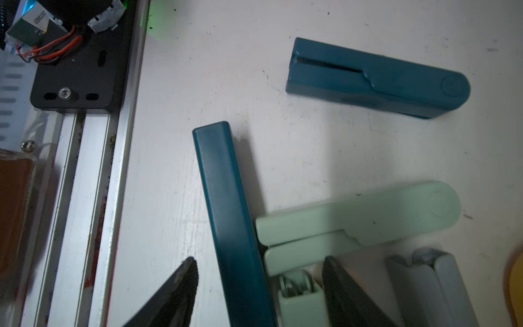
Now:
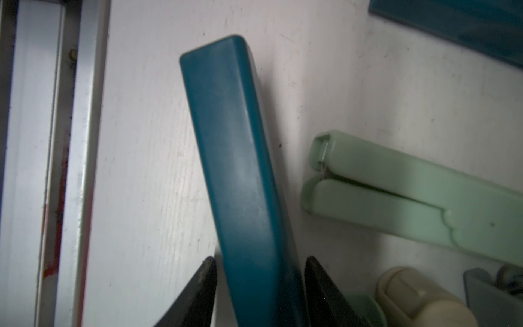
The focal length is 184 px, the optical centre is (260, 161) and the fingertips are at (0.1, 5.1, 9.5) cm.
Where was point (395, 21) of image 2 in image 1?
[304, 96]
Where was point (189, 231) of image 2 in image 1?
[182, 244]
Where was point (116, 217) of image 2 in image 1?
[134, 238]
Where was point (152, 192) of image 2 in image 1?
[157, 219]
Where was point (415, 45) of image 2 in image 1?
[320, 107]
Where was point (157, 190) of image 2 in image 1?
[160, 217]
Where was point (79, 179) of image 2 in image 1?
[112, 215]
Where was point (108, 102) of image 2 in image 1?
[132, 165]
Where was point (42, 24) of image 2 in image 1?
[97, 125]
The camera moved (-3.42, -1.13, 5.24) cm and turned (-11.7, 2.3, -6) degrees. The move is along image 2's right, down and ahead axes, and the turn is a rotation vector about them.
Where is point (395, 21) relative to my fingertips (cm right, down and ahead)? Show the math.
Same point in image 1: (304, 96)
Lens distortion: small
Corrected for the turn = (304, 96) rotated by (11.7, -2.3, 6) degrees = (309, 56)
Parallax in x = 309 − 395 = -86 px
Pixels from centre = 309 − 260 = 49 px
Depth = (focal length × move right − pixels from centre × move ahead) / parallax = (184 × (-3.42) − 49 × 5.24) / (-86) = (-629.28 − 256.76) / (-86) = -886.04 / (-86) = 10.3 cm
Right of the camera ≈ 7.6 cm
Down from the camera ≈ -7.3 cm
From the fingertips = (right, down, depth) − fingertips = (7.6, -7.3, 10.3) − (0.1, 5.1, 9.5) = (7.5, -12.4, 0.8) cm
Between the fingers? no
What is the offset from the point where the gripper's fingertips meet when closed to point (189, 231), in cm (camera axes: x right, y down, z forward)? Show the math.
Same point in image 1: (182, 244)
Lens distortion: small, but non-square pixels can throw off triangulation
Depth by eye ≈ 9.8 cm
Right of the camera ≈ -3.8 cm
Down from the camera ≈ 3.5 cm
From the fingertips = (right, down, depth) − fingertips = (-3.8, 3.5, 9.8) − (0.1, 5.1, 9.5) = (-3.9, -1.6, 0.3) cm
Between the fingers? maybe
